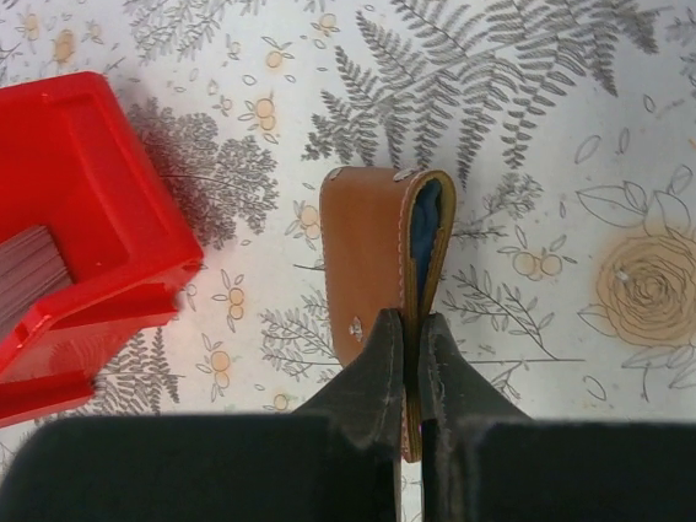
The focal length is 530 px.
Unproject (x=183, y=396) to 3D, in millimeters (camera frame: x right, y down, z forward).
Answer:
(-89, 74, 305)

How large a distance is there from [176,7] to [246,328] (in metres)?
0.177

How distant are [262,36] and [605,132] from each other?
0.564 ft

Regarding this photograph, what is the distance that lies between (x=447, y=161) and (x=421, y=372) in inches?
5.54

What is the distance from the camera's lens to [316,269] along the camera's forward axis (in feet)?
0.840

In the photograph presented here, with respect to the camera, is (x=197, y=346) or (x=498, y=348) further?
(x=197, y=346)

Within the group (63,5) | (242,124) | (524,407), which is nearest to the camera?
(524,407)

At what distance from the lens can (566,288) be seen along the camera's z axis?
0.196 metres

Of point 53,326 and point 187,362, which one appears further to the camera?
point 187,362

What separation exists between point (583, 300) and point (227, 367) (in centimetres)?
18.3

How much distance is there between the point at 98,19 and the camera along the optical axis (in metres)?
0.331

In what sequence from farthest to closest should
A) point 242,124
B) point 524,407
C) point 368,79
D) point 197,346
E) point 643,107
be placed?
point 197,346
point 242,124
point 368,79
point 524,407
point 643,107

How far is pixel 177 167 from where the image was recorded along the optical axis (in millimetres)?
302

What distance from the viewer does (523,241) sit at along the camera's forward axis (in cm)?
20.4

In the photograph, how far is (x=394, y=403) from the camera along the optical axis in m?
0.086

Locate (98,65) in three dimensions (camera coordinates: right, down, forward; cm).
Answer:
(-14.5, -11.5, 33.3)

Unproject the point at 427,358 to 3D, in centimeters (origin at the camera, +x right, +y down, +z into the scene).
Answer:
(1.6, 2.0, 10.6)

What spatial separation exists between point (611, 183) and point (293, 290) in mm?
152

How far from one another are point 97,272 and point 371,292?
0.220 metres

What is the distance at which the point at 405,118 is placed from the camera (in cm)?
22.9

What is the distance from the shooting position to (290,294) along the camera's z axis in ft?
0.867

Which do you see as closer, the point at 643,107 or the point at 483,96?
the point at 643,107

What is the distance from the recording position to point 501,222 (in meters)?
0.208
